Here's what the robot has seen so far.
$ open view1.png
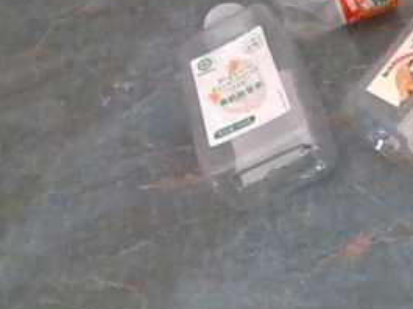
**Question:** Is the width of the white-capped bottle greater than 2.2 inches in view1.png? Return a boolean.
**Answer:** true

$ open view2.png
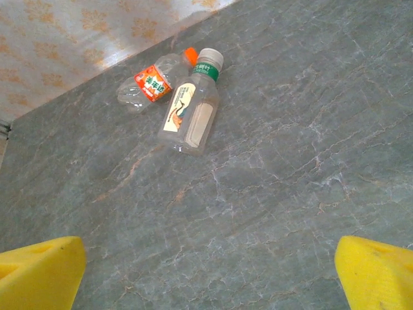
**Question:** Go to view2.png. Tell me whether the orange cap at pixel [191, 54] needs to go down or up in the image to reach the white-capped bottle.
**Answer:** down

